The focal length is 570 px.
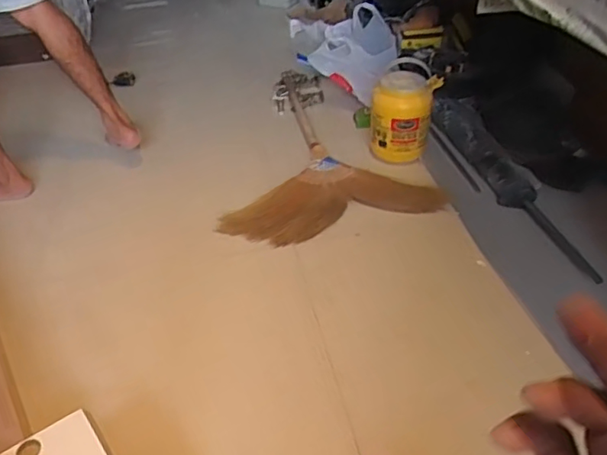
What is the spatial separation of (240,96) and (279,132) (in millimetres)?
344

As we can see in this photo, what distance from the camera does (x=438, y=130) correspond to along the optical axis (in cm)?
163.3

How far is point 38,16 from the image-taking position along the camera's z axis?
133.5 centimetres

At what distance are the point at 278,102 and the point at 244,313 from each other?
0.93 metres

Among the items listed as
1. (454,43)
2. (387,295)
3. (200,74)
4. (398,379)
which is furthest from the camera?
(200,74)

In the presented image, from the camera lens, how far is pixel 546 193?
127.5cm

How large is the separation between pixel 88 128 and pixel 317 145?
691 mm

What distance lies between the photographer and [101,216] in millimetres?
1473

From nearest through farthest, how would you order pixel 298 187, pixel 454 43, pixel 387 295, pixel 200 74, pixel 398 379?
pixel 398 379 < pixel 387 295 < pixel 298 187 < pixel 454 43 < pixel 200 74

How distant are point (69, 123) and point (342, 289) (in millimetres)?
1026

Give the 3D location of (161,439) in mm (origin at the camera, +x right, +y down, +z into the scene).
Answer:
(-260, 388, 1027)

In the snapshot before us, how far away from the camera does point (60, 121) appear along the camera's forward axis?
1.69 metres

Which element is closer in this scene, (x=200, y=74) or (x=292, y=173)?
(x=292, y=173)

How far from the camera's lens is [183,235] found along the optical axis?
134.1 cm

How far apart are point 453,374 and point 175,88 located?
1684 millimetres

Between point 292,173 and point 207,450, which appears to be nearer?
point 207,450

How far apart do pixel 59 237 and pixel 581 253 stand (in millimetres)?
1214

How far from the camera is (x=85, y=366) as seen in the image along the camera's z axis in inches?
44.79

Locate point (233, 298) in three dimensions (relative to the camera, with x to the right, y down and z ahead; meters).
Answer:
(-0.147, 0.149, 1.181)

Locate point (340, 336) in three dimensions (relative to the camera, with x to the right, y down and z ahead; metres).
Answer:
(0.072, 0.211, 1.112)

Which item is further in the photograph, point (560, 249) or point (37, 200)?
point (37, 200)

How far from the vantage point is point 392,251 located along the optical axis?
128.1 centimetres

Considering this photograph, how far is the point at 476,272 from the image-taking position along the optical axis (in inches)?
47.00
